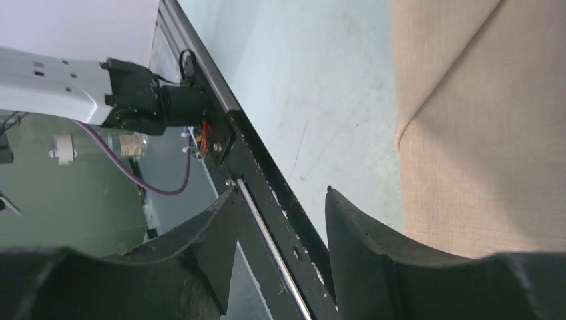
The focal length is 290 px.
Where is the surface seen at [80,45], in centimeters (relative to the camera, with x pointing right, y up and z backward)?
(-42.7, 24.0, -59.3)

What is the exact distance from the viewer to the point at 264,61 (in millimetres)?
339

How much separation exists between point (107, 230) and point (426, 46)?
1564 millimetres

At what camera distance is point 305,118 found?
11.56 inches

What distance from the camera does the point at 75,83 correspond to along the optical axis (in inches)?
12.39

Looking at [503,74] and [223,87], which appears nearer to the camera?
[503,74]

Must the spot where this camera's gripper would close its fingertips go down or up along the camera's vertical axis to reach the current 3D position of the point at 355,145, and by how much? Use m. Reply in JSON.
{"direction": "up", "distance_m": 0.029}

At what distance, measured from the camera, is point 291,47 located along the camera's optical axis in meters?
0.30

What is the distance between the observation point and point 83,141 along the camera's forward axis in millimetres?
681

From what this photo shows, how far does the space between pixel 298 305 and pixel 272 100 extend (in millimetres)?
236

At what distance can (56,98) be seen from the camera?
0.992 feet

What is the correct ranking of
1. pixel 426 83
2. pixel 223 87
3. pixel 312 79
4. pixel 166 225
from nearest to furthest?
1. pixel 426 83
2. pixel 312 79
3. pixel 223 87
4. pixel 166 225

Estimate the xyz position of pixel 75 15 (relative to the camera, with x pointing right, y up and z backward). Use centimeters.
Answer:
(-40.5, 27.9, -54.9)

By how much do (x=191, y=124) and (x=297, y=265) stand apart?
26.2 cm

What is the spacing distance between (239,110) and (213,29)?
13.6cm

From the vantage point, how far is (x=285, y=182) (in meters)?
0.34

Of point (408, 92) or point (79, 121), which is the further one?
point (79, 121)

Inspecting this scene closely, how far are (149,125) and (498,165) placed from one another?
379 mm

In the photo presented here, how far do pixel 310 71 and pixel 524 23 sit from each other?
166mm

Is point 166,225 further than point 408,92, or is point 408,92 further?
point 166,225

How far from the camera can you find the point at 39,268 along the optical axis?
3.2 cm

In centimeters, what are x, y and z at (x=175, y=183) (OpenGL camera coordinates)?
(-23.9, -5.1, -62.1)

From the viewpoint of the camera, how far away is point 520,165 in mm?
161

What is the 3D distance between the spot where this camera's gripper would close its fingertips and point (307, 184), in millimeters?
153

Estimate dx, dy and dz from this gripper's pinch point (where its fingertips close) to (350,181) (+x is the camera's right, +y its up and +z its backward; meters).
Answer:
(0.060, -0.002, -0.107)

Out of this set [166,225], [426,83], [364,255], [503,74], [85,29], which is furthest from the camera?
[166,225]

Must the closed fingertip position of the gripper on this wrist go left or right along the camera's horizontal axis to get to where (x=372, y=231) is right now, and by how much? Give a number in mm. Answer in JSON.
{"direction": "right", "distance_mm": 29}
